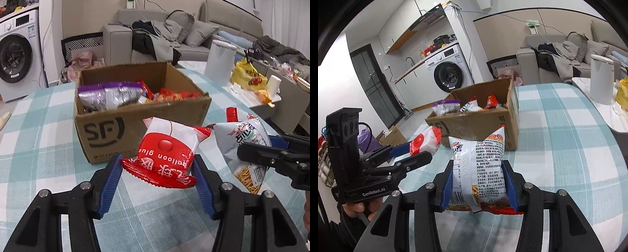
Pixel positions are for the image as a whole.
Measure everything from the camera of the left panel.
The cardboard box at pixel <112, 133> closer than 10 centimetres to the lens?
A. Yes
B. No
B
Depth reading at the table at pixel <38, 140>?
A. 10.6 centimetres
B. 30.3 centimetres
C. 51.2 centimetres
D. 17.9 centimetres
B
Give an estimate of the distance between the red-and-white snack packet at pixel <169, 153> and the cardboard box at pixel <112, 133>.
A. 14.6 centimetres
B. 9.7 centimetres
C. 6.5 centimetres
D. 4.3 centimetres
A
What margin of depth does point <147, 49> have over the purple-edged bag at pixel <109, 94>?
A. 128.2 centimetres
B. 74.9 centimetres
A
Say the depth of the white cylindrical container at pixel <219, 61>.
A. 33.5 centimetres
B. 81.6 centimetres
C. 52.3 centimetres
B
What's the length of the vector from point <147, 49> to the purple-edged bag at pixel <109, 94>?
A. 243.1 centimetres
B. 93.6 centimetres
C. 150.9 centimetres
C
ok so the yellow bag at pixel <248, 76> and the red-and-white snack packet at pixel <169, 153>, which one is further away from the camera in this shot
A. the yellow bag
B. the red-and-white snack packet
A
